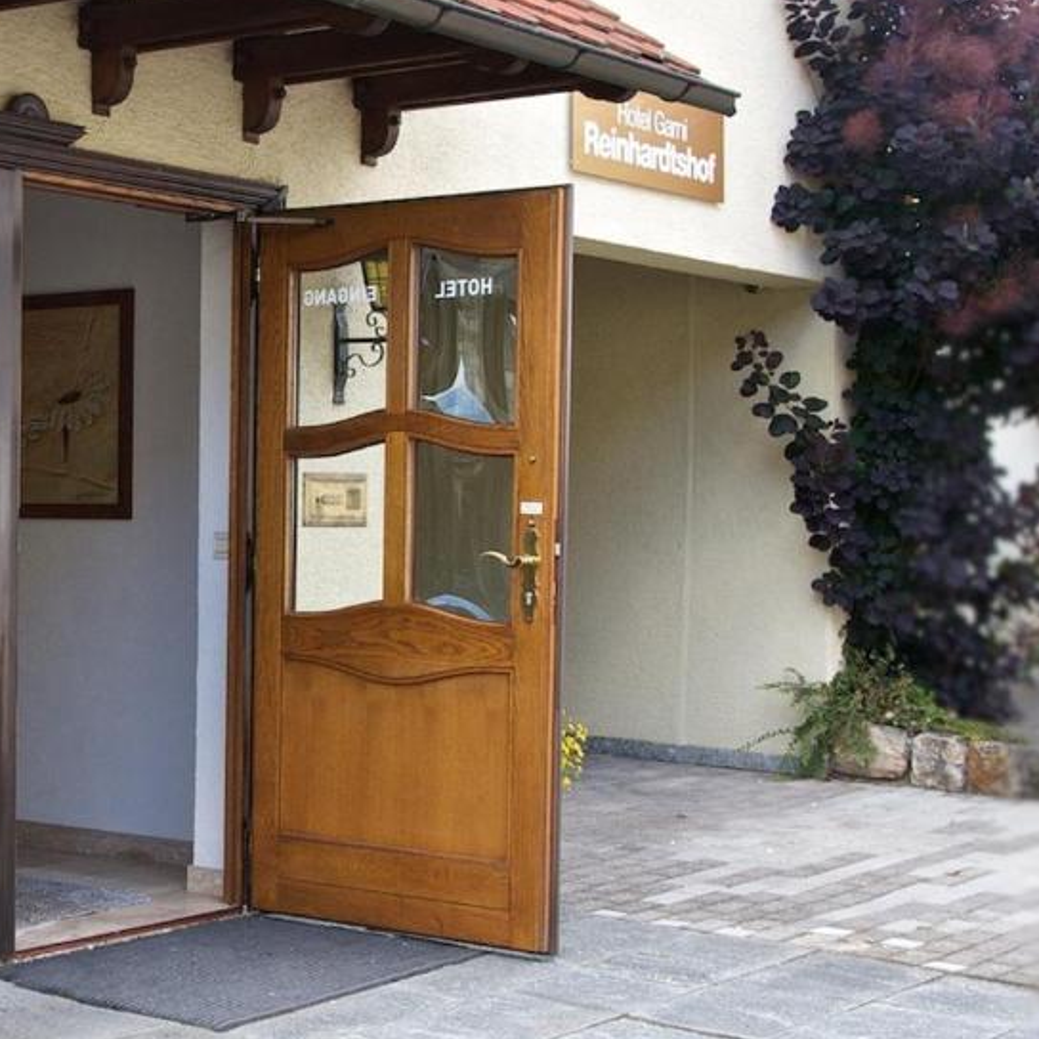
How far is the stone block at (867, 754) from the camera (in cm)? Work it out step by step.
Endpoints: (833, 766), (909, 766)
True size ≈ 37.1 cm
Apparent size = 909 - 833 = 76 px
Focal length ≈ 1880 px
Distance from the camera = focal length × true size / apparent size = 1880 × 37.1 / 76 = 917.7 cm
